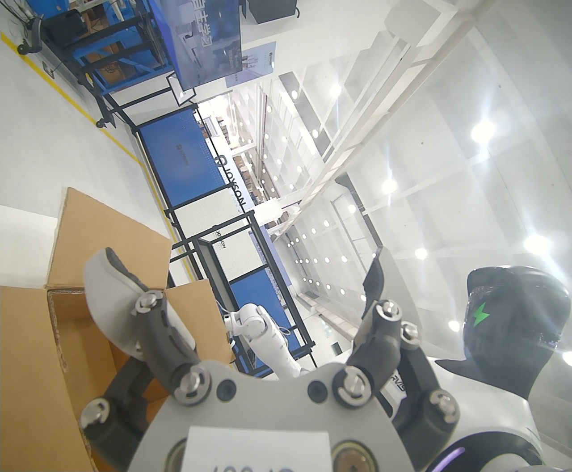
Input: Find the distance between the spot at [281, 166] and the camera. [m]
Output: 6.073 m.
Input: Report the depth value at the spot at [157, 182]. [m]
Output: 3.260 m.
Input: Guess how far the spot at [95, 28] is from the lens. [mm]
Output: 1783 mm.
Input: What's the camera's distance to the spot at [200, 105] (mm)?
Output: 3783 mm.
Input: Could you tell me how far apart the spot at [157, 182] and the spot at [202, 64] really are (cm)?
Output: 175.7 cm.
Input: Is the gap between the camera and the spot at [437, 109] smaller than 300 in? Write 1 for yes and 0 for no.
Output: 1
